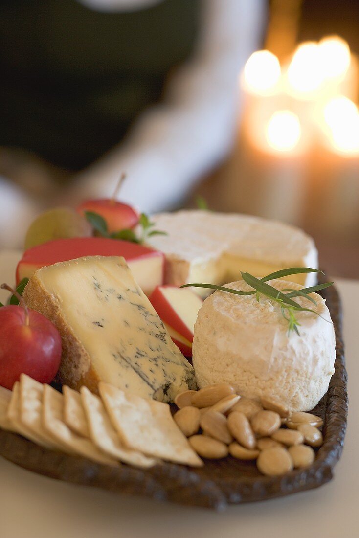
Q1. Depth estimate for the cheese slice near x=107, y=328, please.
A1. 19.4 inches

Q2. the pile of almond further than 10 inches from cam
True or false?
A2. true

Q3. Looking at this photo, is point x=268, y=371 or the cut cheese wedge near x=229, y=247 farther from where the picture was taken?
A3. the cut cheese wedge near x=229, y=247

